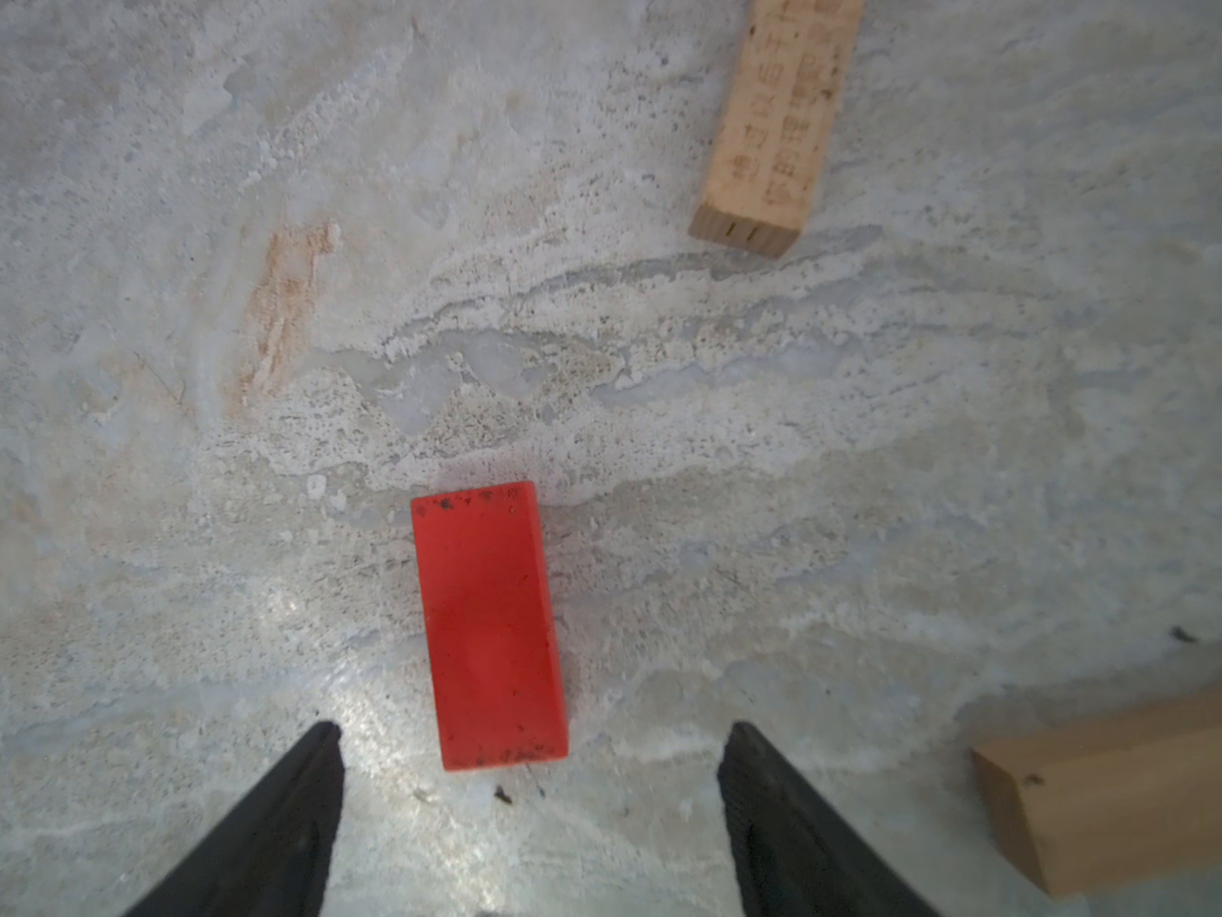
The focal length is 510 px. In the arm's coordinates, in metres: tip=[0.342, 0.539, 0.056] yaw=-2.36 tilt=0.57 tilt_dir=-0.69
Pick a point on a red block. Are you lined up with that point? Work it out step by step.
Red block: at (487, 622)
Where the gripper would land: (546, 705)
Error right in the image ≈ -0.014 m
Error up in the image ≈ 0.017 m
Image right, in the arm's axes = (cos(yaw), sin(yaw)) = (cos(-2.36), sin(-2.36)) = (-0.710, -0.704)
Image up, in the arm's axes = (-sin(yaw), cos(yaw)) = (0.704, -0.710)
Move = error right × image right + error up × image up = -0.014 × (-0.710, -0.704) + 0.017 × (0.704, -0.710) = (0.022, -0.002) m
Goal = tip + move = (0.342, 0.539) + (0.022, -0.002) = (0.364, 0.537) m
Length of the move = √(0.022² + (-0.002)²) = 0.022 m
Lined up (within 0.02 m)? 0.022 ≥ 0.02, so no
